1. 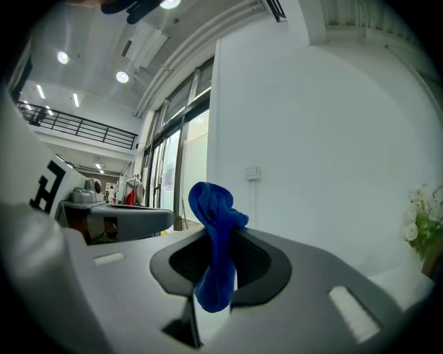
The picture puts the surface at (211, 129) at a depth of eighty-three centimetres.
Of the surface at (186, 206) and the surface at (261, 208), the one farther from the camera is the surface at (186, 206).
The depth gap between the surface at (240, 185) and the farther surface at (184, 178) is eighty-eight centimetres.
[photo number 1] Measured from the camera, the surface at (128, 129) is three hundred seventeen centimetres away.
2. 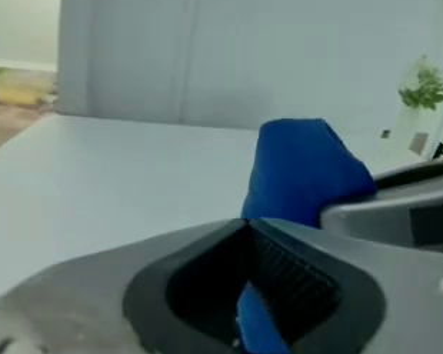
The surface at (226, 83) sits sixty-one centimetres from the camera.
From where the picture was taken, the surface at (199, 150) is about forty-six centimetres away.
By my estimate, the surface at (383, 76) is seventy-three centimetres from the camera.
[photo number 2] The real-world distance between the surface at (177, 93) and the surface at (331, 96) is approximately fifty-eight centimetres.
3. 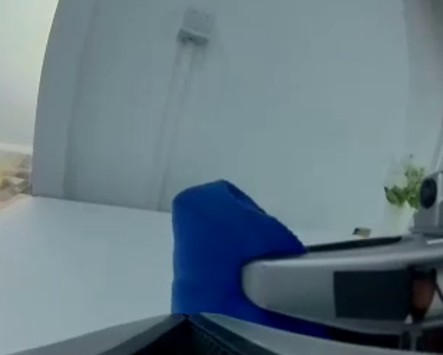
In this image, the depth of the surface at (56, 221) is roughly thirty centimetres.
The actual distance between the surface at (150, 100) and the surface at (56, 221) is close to thirty-eight centimetres.
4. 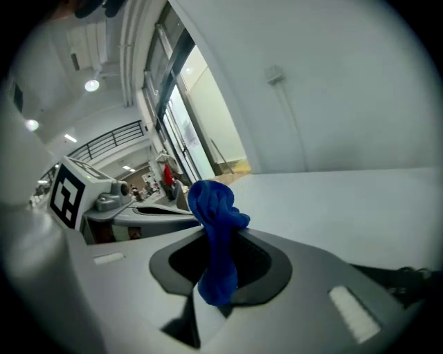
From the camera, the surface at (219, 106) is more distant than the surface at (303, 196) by seventy-eight centimetres.
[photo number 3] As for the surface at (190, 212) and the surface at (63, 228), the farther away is the surface at (63, 228).
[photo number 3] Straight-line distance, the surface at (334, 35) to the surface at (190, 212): ninety-three centimetres.
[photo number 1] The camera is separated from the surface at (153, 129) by two hundred ninety-five centimetres.
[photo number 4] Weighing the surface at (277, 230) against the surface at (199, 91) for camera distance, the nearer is the surface at (277, 230).
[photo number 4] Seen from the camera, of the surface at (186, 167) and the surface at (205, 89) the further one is the surface at (186, 167).
